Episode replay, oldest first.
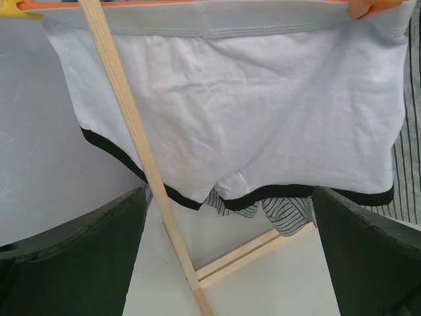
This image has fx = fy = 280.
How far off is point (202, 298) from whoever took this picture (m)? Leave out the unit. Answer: 0.420
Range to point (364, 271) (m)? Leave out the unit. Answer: 0.088
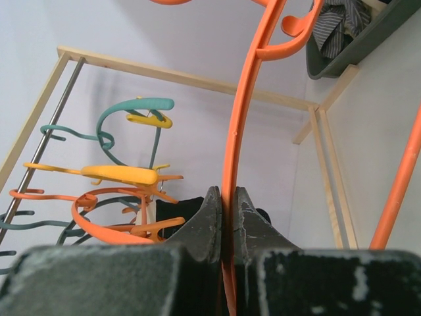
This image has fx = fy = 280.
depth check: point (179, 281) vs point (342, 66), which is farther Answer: point (342, 66)
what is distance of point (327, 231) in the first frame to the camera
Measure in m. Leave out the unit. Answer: 0.122
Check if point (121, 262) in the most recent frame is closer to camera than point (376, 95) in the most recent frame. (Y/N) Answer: Y
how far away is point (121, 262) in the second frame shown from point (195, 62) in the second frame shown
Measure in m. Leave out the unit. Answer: 0.774
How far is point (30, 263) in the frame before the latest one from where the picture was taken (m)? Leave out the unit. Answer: 0.067
